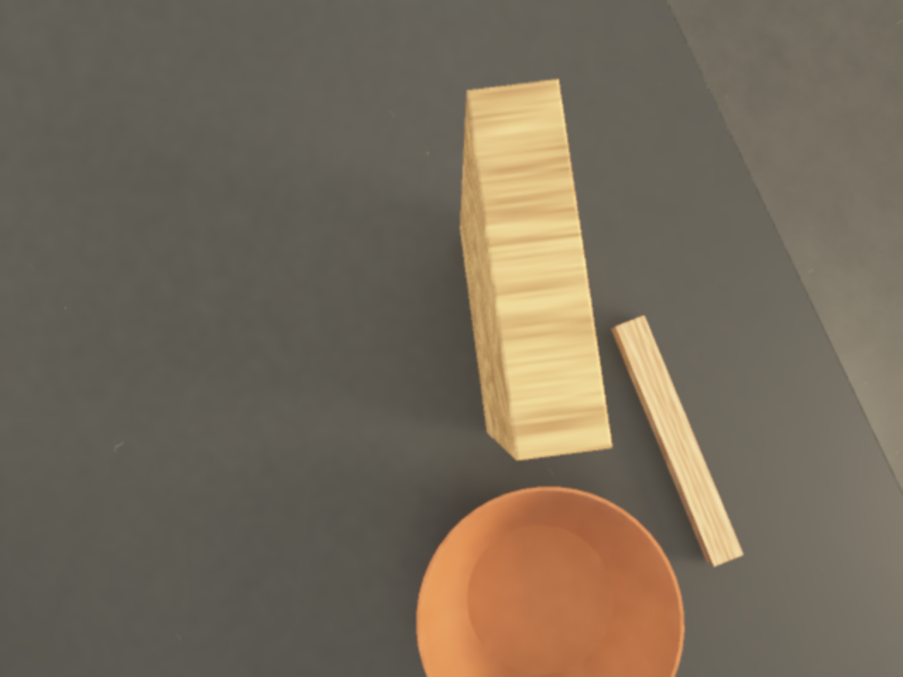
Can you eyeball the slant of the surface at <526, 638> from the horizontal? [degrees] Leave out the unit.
0
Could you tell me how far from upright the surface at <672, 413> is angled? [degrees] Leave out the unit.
90
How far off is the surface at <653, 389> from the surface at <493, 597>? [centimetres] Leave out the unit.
14.6
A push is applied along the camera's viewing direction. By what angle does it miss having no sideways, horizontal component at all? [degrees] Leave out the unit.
5
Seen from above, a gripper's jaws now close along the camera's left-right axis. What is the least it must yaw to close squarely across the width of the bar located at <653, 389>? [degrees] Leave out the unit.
21
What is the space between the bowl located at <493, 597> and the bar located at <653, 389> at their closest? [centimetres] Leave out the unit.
4.0
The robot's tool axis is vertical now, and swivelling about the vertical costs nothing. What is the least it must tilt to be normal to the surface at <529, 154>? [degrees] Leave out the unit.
0
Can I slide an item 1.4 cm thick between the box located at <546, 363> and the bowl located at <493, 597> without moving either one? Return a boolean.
True
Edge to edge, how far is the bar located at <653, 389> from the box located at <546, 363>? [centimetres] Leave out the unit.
4.9
